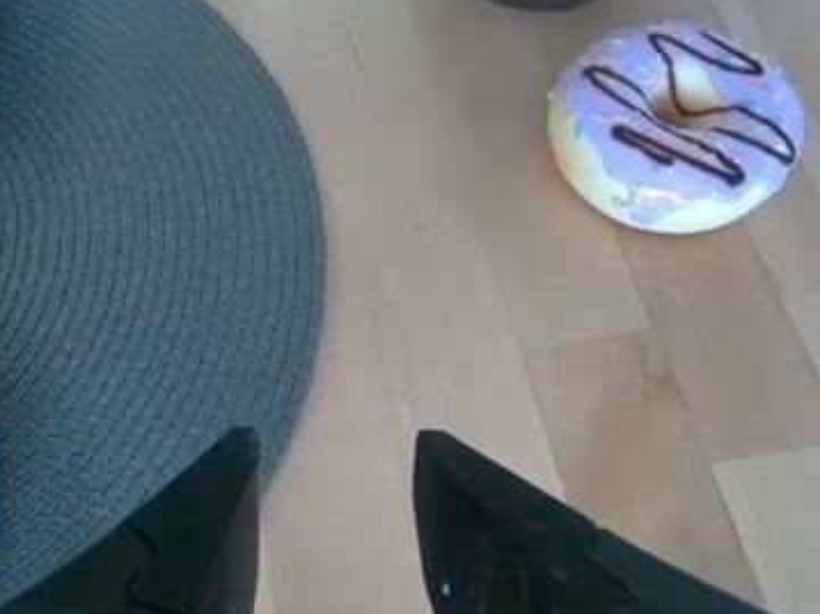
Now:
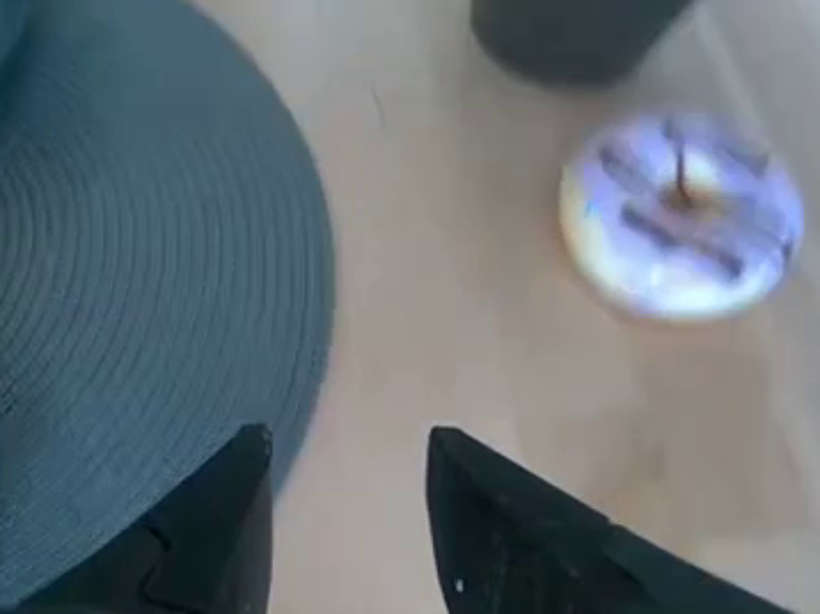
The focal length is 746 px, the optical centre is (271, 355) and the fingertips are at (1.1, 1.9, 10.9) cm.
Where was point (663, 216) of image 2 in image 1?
[656, 130]
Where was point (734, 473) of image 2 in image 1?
[751, 386]
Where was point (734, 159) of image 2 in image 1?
[729, 59]
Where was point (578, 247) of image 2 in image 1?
[572, 170]
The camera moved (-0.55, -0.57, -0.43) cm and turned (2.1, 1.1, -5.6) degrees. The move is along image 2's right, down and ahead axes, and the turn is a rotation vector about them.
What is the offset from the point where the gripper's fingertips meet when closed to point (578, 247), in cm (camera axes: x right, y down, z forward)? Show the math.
In image 1: (572, 170)
Lens distortion: small
Without the rotation = (572, 170) rotated by (-2.1, -1.1, 5.6) degrees = (568, 229)
Disparity in y = 229 - 247 = -18 px
Pixels from centre = 229 - 355 = -126 px
Depth = (focal length · move down - pixels from centre · move ahead) / disparity = (746 · (-0.57) - (-126) · (-0.43)) / (-18) = (-425.22 - 54.18) / (-18) = -479.4 / (-18) = 26.6 cm
Right of the camera = (x - centre x) · depth / focal length = (578 - 271) · 26.6 / 746 = 10.9 cm
Down from the camera = (y - centre y) · depth / focal length = (247 - 355) · 26.6 / 746 = -3.9 cm
From the fingertips = (right, down, depth) - fingertips = (10.9, -3.9, 26.6) - (1.1, 1.9, 10.9) = (9.8, -5.8, 15.7) cm
Between the fingers? no
